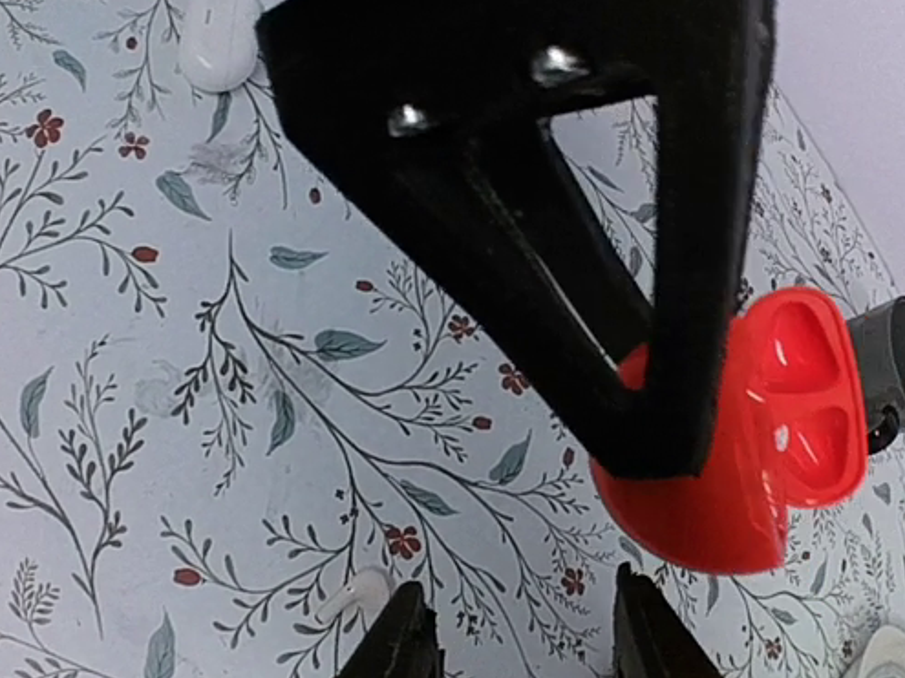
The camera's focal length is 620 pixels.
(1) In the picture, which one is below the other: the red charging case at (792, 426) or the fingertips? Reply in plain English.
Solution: In the picture, the fingertips are below the red charging case at (792, 426).
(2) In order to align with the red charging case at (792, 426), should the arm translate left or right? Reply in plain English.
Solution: Relative to the gripper, the red charging case at (792, 426) is on the right.
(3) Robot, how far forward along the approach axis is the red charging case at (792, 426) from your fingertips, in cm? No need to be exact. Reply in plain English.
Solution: Measured along the approach axis, the fingertips are short of the red charging case at (792, 426) by 2 centimeters.
